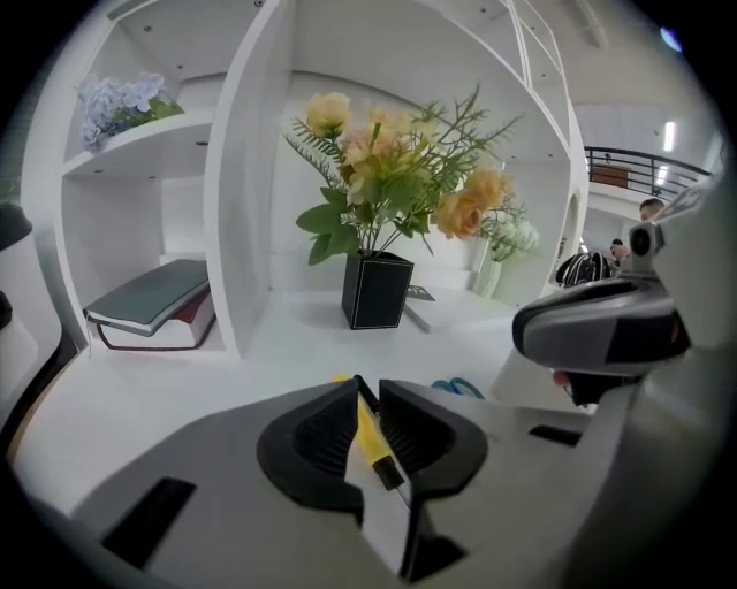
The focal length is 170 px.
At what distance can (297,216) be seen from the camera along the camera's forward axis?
13.75 inches

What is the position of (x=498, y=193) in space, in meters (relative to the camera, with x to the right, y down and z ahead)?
(0.103, -0.080, 0.107)

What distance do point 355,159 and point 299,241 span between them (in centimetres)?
29.2

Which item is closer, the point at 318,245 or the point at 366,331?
the point at 318,245

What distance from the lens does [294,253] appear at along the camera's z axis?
366mm

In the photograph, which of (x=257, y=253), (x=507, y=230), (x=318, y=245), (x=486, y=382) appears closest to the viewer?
(x=318, y=245)

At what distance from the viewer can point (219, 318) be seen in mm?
148

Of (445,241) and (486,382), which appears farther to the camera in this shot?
(445,241)

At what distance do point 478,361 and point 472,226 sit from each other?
23.3cm

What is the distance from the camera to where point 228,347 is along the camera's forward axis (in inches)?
6.49

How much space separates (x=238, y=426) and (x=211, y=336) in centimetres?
21.2

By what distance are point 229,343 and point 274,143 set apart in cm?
35.9

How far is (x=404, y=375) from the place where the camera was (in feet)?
0.676

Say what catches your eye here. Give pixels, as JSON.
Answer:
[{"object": "pen", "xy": [367, 430]}]

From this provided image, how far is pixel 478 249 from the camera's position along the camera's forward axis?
0.561 m

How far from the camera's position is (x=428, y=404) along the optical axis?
0.221 ft

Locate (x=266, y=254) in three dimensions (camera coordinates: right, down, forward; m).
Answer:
(-0.203, -0.080, 0.319)

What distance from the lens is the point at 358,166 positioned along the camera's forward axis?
120 millimetres
